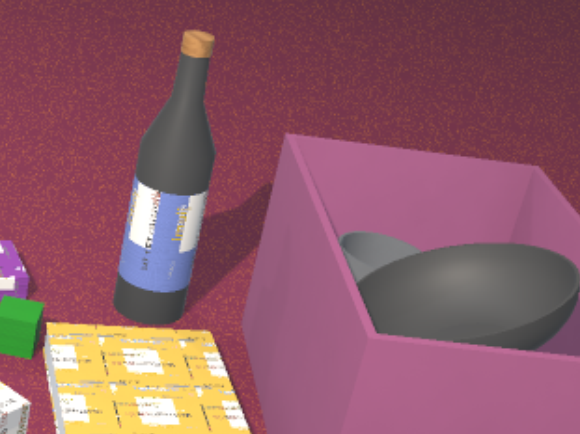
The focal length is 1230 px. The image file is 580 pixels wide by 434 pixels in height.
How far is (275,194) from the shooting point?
4.020ft

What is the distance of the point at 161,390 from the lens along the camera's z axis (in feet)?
3.62

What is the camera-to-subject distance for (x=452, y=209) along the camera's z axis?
1274 millimetres

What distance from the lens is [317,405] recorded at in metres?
0.98

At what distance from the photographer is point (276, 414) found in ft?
3.63

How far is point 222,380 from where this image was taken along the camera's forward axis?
3.745 feet
